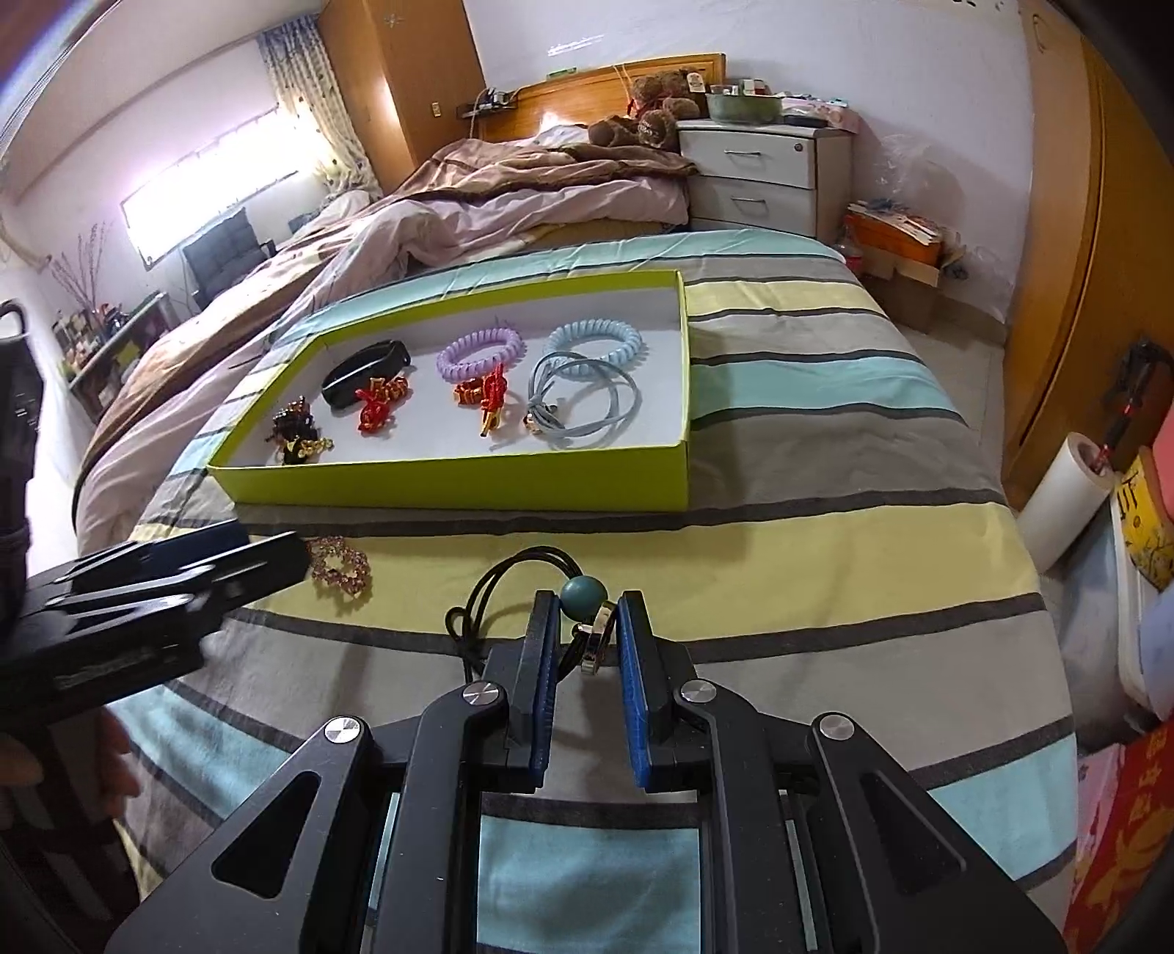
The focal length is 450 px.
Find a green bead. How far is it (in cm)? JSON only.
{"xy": [582, 595], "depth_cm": 11.5}
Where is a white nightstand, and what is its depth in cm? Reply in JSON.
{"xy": [763, 175], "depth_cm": 87.3}
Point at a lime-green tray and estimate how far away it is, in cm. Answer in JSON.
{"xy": [456, 487], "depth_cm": 17.1}
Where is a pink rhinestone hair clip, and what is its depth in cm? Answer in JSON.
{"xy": [338, 567], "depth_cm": 17.7}
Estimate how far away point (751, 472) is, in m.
0.168
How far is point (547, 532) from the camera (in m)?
0.170
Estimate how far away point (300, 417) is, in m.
0.240
